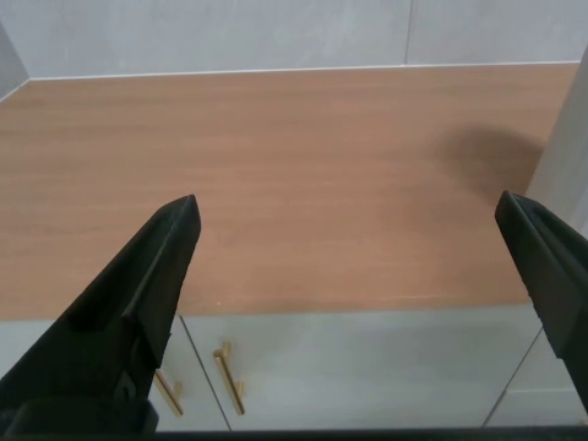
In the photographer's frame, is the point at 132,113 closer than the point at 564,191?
No

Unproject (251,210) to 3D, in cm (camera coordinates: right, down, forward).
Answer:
(-5.0, -1.3, 49.4)

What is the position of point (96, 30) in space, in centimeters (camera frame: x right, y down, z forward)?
(-38.1, -36.9, 79.7)

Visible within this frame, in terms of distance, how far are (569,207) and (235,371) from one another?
0.413 metres

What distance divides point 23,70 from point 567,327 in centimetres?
103.2

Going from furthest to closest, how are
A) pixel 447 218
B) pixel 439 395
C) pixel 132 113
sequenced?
pixel 132 113 → pixel 439 395 → pixel 447 218

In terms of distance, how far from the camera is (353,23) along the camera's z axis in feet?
2.554

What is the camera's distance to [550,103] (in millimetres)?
682

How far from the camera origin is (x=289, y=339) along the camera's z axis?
1.430 ft

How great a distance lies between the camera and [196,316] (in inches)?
15.62

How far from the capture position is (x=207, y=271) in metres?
0.420

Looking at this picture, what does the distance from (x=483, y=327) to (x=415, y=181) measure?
201 millimetres

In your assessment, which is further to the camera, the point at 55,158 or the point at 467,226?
the point at 55,158

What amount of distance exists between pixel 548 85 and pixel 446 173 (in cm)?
40.4

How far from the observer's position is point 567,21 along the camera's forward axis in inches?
30.08

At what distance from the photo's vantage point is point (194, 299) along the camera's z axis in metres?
0.393

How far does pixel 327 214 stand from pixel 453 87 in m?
0.454

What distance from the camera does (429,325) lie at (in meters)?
0.422

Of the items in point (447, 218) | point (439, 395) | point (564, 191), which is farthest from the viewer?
point (439, 395)

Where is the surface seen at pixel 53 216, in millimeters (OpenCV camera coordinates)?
(-295, -5, 510)

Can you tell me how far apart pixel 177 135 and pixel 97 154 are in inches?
4.68

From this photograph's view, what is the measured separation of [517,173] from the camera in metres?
0.525

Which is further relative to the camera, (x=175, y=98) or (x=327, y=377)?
(x=175, y=98)
